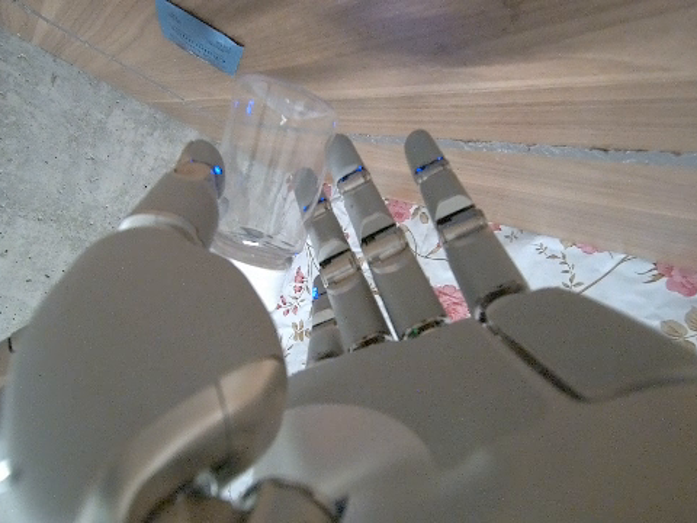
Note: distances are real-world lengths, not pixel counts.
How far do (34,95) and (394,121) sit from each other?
2.100ft

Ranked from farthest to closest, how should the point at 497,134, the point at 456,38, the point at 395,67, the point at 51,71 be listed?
the point at 51,71 > the point at 497,134 > the point at 395,67 > the point at 456,38

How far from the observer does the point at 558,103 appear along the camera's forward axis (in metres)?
0.190

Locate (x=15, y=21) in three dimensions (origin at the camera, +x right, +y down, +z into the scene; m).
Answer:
(-0.452, -0.300, 0.387)

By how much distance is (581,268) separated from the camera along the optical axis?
0.453 m

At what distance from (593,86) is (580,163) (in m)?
0.089

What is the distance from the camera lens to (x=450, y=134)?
0.893ft

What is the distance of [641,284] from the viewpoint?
16.50 inches

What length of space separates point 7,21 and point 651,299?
0.886 metres

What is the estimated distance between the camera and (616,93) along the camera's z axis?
17.1 centimetres

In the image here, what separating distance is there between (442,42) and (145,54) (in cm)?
33.1

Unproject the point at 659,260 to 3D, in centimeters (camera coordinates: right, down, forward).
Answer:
(32.9, 0.0, 39.7)

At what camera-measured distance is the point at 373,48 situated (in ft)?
0.642

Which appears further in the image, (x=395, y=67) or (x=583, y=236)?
(x=583, y=236)

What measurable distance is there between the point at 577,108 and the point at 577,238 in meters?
0.294

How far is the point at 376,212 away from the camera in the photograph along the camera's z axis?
0.455 feet

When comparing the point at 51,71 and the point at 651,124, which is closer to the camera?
the point at 651,124

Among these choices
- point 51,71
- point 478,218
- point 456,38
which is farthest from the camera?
point 51,71

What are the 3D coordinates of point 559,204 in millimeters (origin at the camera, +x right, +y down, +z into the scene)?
(194, -49, 336)

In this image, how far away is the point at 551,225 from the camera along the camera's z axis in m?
0.420

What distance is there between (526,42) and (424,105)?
3.43 inches

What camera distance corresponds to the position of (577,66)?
161 mm

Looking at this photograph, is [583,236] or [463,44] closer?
[463,44]
